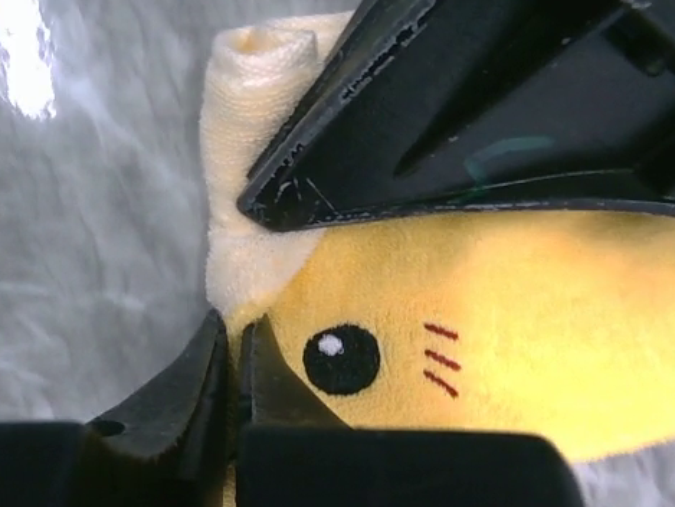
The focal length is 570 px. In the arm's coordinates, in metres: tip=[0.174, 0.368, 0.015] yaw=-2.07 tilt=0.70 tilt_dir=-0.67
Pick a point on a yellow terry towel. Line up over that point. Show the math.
Yellow terry towel: at (554, 326)
Going straight down, the gripper lands at: (235, 319)
Gap right in the picture ≈ 0.087 m
Gap up in the picture ≈ -0.003 m
Picture right, in the arm's axes = (cos(yaw), sin(yaw)) = (cos(-2.07), sin(-2.07)) = (-0.479, -0.878)
Picture up, in the arm's axes = (-sin(yaw), cos(yaw)) = (0.878, -0.479)
Move = gap right × picture right + gap up × picture up = 0.087 × (-0.479, -0.878) + (-0.003) × (0.878, -0.479) = (-0.044, -0.075) m
Target = tip + move = (0.174, 0.368) + (-0.044, -0.075) = (0.130, 0.293) m
Distance to move = √((-0.044)² + (-0.075)²) = 0.087 m
Lined up before the move (within 0.02 m)? 0.087 ≥ 0.02, so no
